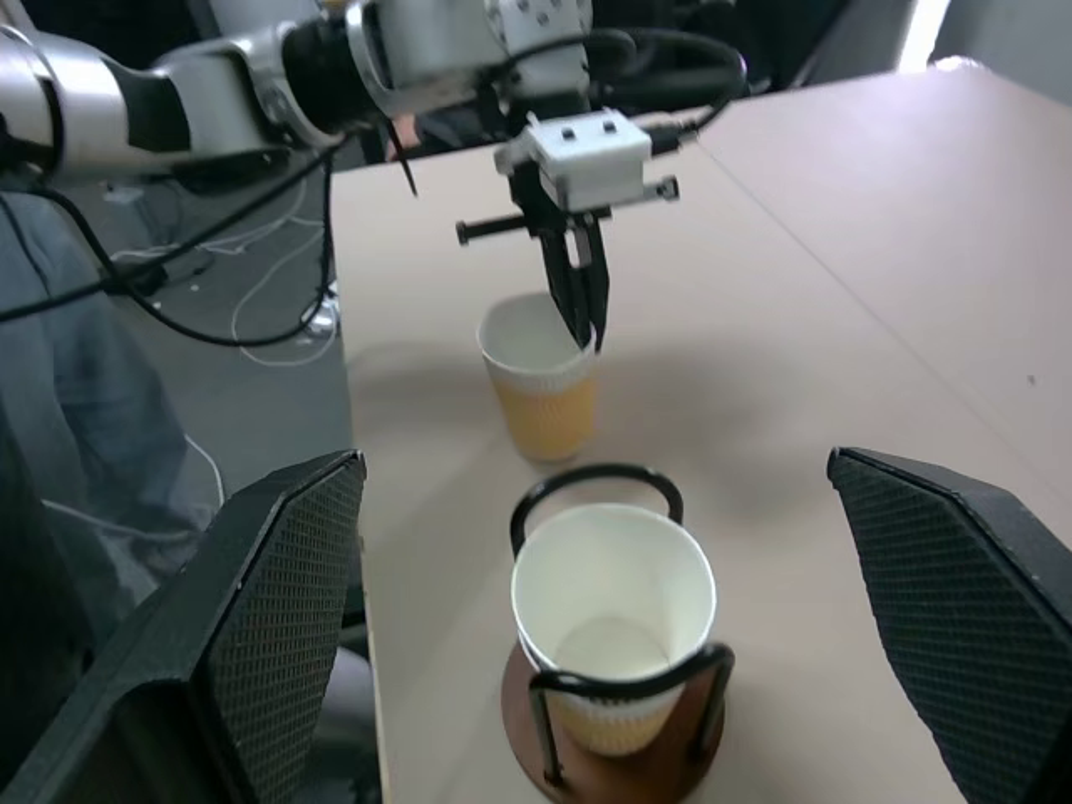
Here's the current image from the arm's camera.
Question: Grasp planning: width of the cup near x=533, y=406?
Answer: The cup near x=533, y=406: about 2.4 inches.

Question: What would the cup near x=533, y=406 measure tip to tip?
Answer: Maybe 4.1 inches.

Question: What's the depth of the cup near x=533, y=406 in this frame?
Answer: Depth: 15.1 inches.

